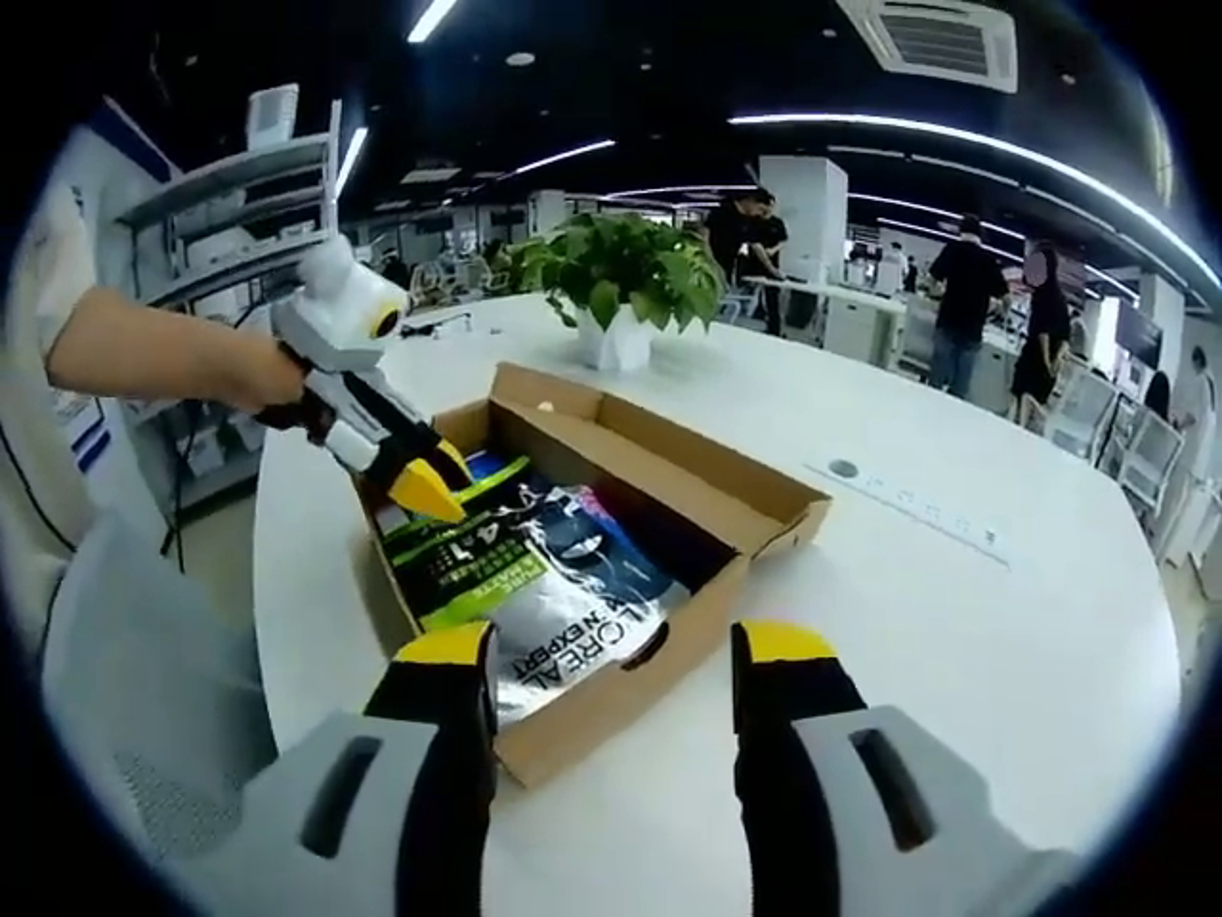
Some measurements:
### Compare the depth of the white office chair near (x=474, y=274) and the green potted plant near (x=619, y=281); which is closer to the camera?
The green potted plant

